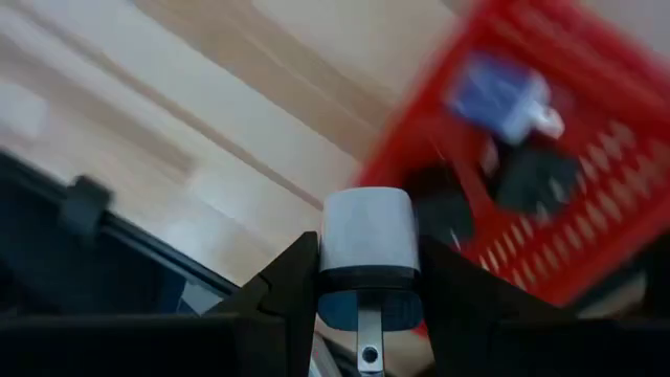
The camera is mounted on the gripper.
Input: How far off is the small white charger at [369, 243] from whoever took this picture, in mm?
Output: 87 millimeters.
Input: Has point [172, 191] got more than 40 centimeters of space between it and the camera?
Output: No.
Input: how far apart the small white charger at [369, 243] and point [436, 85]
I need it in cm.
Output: 12.0 centimeters.
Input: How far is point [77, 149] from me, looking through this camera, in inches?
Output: 8.8 inches.
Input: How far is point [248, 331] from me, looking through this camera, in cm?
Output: 4.3 centimeters.
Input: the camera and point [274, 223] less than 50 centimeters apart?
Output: Yes.
